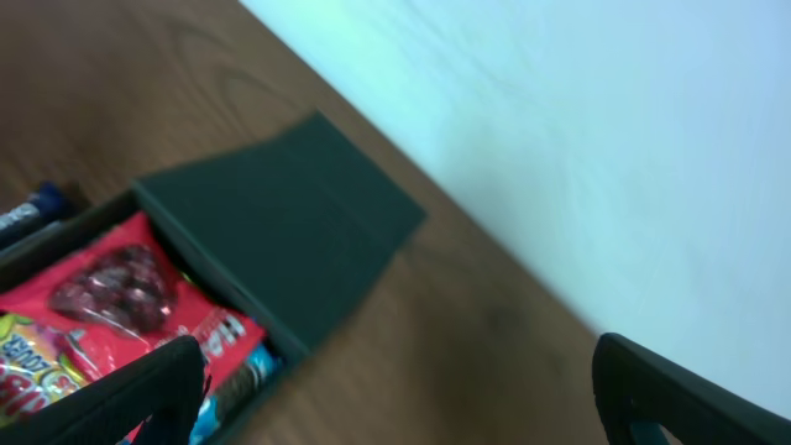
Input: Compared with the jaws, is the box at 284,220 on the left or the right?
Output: left
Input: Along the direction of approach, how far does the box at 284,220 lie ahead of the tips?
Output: 11.3 in
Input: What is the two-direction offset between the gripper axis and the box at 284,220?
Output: left 4.2 in / down 3.7 in
